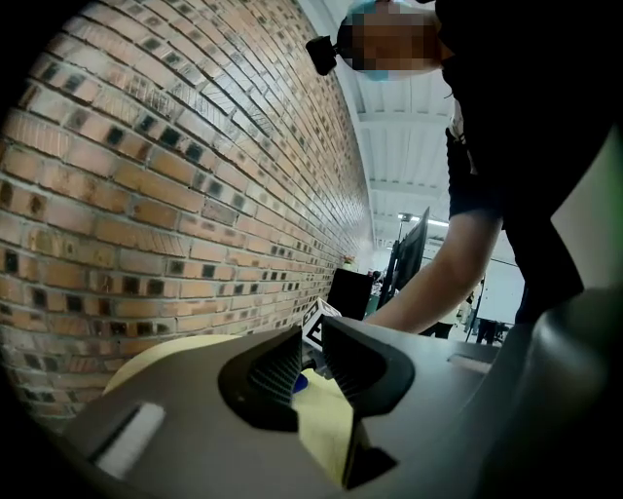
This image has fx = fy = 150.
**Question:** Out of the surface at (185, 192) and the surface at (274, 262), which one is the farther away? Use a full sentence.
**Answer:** Of the surface at (185, 192) and the surface at (274, 262), the more remote from the camera is the surface at (274, 262).

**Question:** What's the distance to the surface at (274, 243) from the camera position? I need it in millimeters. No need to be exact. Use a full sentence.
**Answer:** In this image, the depth of the surface at (274, 243) is roughly 683 mm.

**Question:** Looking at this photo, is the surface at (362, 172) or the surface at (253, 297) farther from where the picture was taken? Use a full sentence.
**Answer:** Of the surface at (362, 172) and the surface at (253, 297), the camera is farther from the surface at (362, 172).

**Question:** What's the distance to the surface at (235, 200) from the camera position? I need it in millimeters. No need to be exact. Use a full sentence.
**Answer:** The distance between the lens and the surface at (235, 200) is 451 mm.

